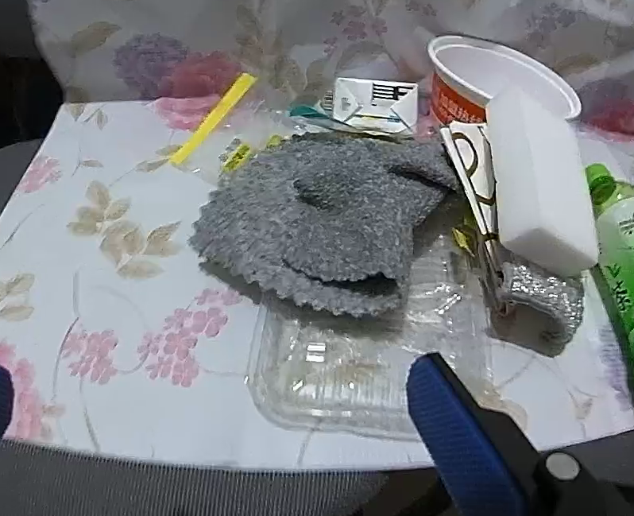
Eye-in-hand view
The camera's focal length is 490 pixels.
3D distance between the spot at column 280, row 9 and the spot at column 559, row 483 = 15.8 inches
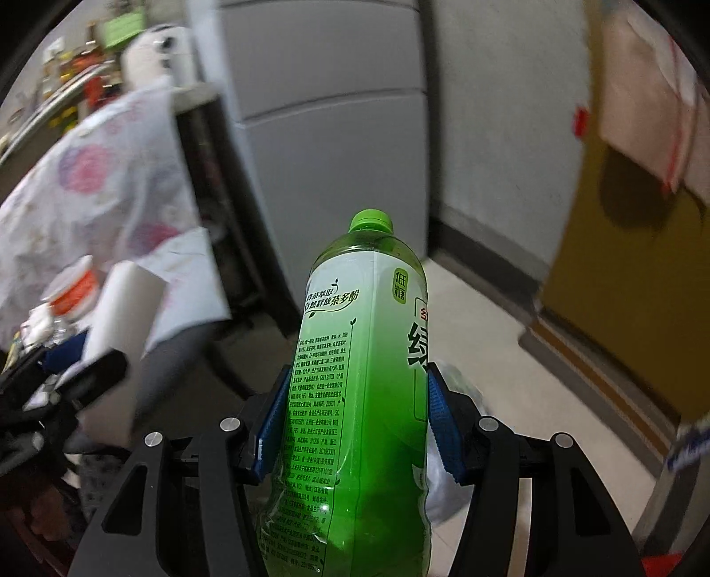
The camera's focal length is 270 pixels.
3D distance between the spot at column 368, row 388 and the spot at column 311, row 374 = 0.9 inches
